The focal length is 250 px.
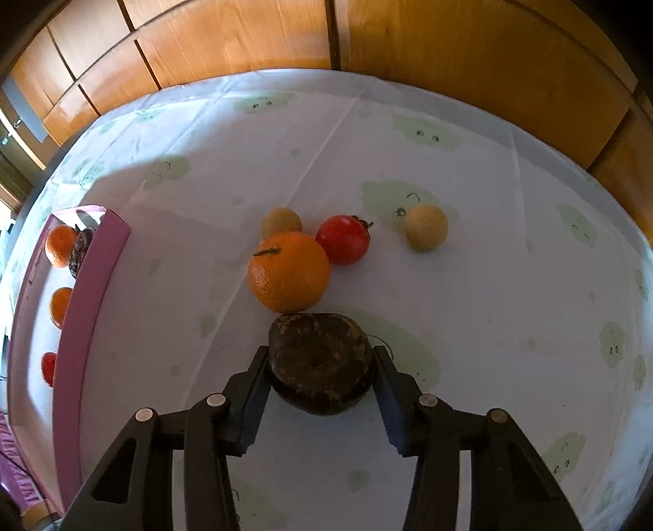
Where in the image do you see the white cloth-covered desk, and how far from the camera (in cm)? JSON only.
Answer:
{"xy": [489, 286], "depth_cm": 12.9}

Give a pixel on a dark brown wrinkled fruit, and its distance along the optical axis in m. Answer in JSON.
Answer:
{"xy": [320, 362], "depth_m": 0.096}

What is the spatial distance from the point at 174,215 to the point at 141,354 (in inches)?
4.03

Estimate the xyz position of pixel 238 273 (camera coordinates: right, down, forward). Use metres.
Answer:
(-0.048, -0.007, 0.141)

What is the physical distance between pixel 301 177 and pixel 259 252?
8.2cm

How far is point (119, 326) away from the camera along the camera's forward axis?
13.3 centimetres

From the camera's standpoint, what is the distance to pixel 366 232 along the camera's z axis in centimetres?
12.8

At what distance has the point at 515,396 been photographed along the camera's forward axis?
0.346 feet

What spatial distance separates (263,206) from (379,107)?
0.155 metres

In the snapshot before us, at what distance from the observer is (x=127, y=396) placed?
116 millimetres

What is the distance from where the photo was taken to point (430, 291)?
0.432 feet

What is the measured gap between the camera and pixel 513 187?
15.3 centimetres

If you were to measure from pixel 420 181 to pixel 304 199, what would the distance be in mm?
83

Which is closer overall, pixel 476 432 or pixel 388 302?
pixel 476 432

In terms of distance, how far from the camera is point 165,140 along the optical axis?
0.203m

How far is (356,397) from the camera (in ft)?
0.302

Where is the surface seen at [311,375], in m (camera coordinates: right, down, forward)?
(-0.004, 0.035, 0.092)

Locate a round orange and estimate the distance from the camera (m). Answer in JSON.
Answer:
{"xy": [288, 271], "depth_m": 0.107}

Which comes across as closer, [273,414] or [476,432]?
[476,432]
